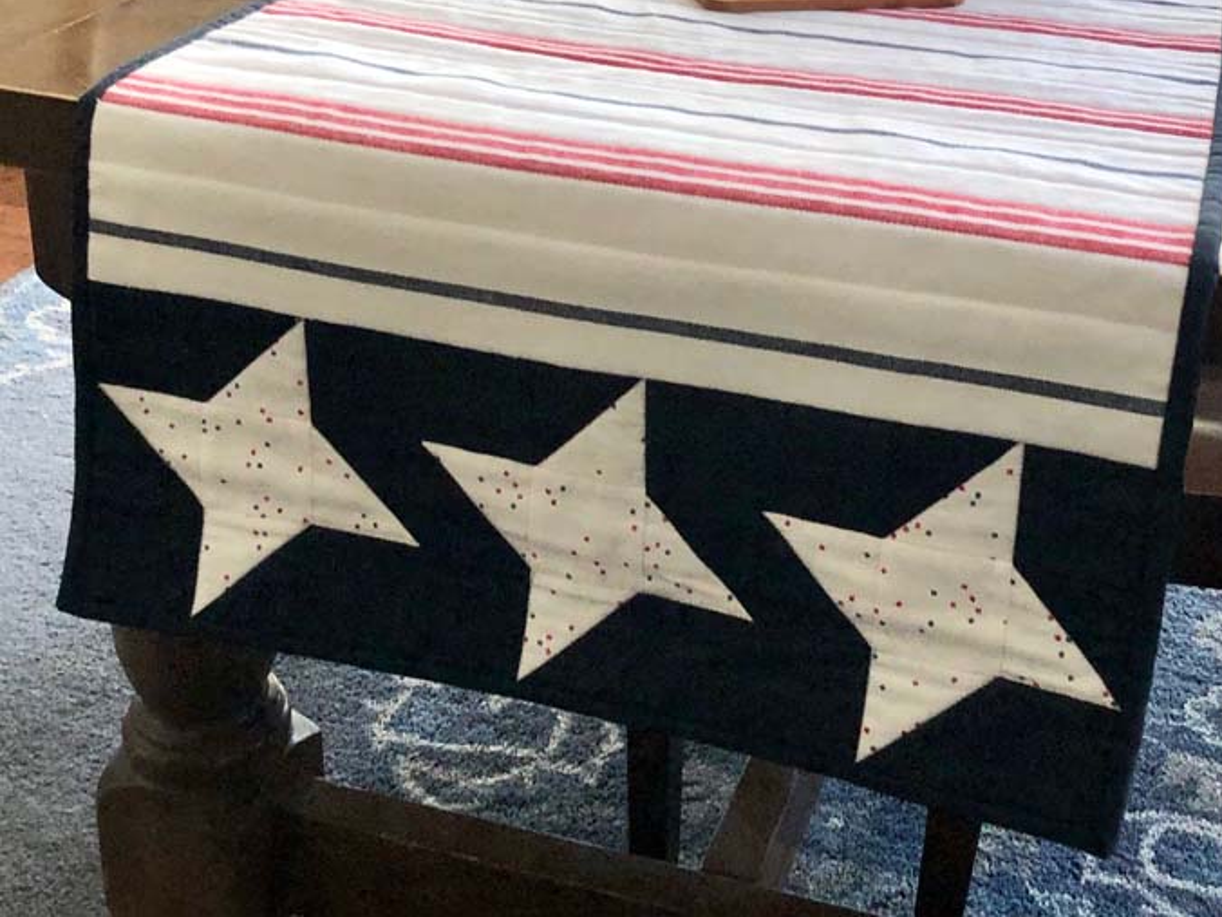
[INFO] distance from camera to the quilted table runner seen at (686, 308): 37.0 inches.
